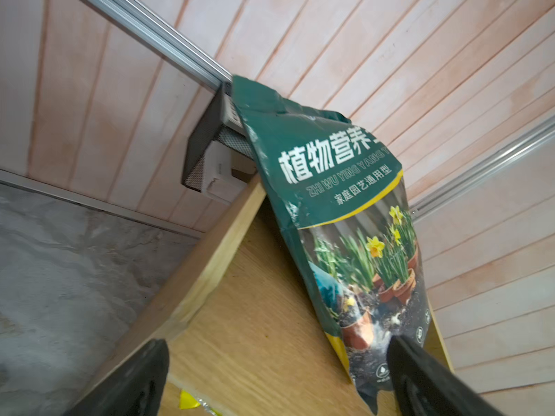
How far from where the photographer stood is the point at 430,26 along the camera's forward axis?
411mm

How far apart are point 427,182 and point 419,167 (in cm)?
8.1

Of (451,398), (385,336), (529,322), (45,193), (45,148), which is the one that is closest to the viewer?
(451,398)

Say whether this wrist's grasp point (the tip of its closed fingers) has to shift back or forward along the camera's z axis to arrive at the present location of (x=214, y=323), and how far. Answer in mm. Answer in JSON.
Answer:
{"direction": "forward", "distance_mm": 113}

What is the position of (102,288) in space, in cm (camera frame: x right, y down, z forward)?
(-32.9, 14.3, 43.7)

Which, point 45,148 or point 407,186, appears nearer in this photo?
point 45,148

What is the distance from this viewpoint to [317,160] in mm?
223

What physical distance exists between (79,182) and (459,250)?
38.02 inches

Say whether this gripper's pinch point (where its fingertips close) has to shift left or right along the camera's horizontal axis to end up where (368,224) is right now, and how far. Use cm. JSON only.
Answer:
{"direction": "right", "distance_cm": 9.0}

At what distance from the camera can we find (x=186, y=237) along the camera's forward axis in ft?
2.021

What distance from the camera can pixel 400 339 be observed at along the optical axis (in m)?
0.087

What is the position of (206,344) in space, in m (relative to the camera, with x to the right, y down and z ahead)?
(-0.059, 0.106, 0.193)

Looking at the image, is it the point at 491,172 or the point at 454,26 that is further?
the point at 491,172

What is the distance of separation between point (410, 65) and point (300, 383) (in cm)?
53.0

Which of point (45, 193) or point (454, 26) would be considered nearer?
point (454, 26)

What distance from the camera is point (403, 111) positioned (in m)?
0.519

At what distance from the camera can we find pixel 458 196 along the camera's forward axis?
0.704 m

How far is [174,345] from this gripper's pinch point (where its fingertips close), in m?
0.123

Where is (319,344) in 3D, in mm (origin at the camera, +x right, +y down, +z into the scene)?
(49, 150, 271)

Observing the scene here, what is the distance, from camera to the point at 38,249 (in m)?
0.412

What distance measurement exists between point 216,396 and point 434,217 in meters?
0.797

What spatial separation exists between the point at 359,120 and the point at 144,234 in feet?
1.804

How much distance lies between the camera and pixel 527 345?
52.6cm

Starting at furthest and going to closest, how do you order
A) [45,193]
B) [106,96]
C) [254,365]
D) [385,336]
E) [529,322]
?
[529,322]
[45,193]
[106,96]
[385,336]
[254,365]

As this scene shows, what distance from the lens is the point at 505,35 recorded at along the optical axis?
0.438 m

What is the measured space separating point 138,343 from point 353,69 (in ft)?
1.625

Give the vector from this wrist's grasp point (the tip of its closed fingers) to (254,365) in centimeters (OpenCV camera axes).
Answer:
(-2.1, 8.2, 11.5)
